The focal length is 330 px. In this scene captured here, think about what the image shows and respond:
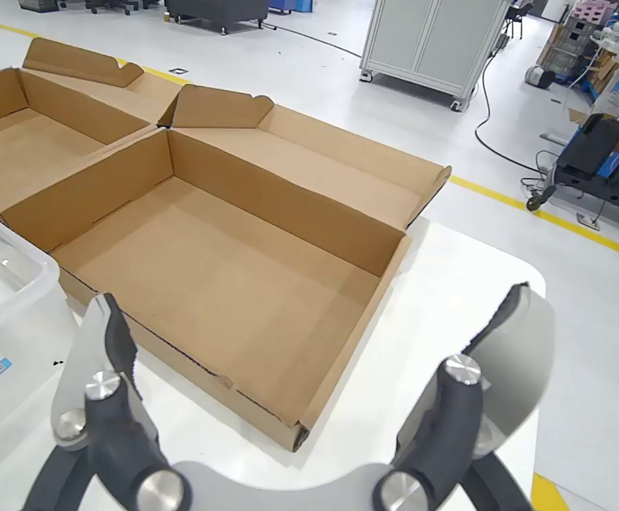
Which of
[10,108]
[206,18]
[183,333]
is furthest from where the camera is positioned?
[206,18]

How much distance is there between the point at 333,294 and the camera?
350 mm

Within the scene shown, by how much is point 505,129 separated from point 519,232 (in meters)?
1.468

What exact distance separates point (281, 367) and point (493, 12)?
314.3 cm

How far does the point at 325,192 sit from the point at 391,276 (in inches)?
5.02

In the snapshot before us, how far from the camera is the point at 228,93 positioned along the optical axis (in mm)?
488

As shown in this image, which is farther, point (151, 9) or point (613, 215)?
point (151, 9)

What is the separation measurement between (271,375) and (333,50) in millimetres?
4255

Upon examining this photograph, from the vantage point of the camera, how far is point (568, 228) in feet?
5.668

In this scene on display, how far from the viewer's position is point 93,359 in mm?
86

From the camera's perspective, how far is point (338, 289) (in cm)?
35.5

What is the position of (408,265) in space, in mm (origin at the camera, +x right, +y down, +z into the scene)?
(118, 13, 402)

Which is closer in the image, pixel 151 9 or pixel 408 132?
pixel 408 132

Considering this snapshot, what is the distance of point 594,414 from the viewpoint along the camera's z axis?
0.974 meters

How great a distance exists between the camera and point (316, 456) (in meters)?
0.240

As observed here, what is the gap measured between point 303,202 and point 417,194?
0.224 metres

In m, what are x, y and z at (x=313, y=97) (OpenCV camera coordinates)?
(0.017, -1.218, 2.562)

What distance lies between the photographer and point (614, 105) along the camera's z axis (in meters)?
2.031

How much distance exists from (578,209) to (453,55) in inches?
63.58

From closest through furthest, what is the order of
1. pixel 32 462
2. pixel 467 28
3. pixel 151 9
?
1. pixel 32 462
2. pixel 467 28
3. pixel 151 9

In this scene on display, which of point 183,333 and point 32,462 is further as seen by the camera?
point 183,333

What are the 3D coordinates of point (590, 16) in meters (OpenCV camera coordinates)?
(3.234, -2.759, 3.634)

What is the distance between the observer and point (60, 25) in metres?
3.101
